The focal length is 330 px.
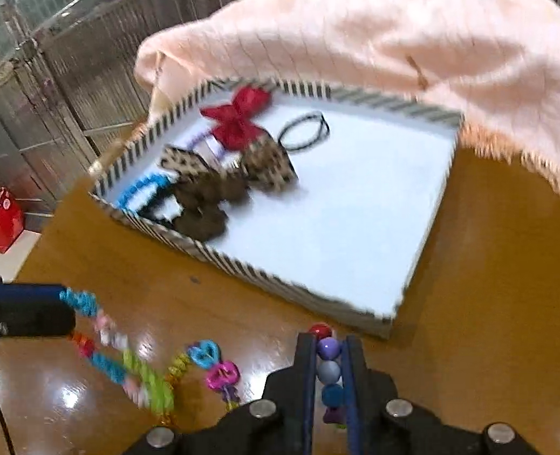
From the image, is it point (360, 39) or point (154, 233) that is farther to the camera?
point (360, 39)

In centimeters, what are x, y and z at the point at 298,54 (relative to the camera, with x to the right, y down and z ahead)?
(1.6, -21.4, 37.0)

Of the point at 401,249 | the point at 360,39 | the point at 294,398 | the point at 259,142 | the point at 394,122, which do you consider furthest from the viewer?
the point at 360,39

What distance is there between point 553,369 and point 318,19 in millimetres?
418

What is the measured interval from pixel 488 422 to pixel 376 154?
0.817 feet

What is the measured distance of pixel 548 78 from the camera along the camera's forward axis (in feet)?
0.710

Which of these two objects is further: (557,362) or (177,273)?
(177,273)

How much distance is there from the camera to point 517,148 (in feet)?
0.914

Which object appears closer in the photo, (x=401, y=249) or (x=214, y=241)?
(x=401, y=249)

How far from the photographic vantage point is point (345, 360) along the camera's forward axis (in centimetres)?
10.4

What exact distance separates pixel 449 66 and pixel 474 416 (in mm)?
350

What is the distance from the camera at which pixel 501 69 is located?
0.838 feet

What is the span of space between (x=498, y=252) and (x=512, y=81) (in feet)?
0.606

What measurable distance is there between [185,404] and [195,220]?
0.149 m

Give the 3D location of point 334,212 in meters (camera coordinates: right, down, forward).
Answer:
(0.044, -0.012, 0.269)

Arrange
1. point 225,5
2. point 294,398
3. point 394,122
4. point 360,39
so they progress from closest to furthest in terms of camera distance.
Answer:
point 294,398 < point 394,122 < point 360,39 < point 225,5

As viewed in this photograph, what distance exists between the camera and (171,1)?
655 mm

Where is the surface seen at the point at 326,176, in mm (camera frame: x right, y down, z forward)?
(42, -47, 298)

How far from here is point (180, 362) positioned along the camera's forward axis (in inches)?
8.52

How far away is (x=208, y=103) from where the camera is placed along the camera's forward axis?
429 mm

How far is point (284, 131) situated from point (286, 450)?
0.330 m

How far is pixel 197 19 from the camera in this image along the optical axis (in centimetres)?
68.3

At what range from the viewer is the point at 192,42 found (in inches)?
16.33
